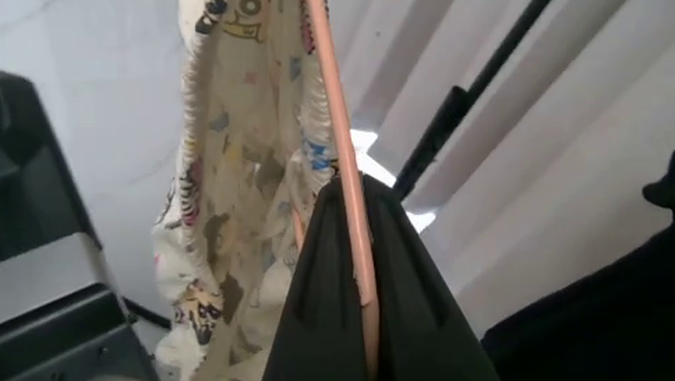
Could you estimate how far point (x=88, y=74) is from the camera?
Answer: ~1.422 m
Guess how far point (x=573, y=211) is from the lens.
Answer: ~1.049 m
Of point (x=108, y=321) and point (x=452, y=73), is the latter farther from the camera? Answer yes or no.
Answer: Yes
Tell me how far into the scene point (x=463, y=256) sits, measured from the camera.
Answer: ~1.394 m
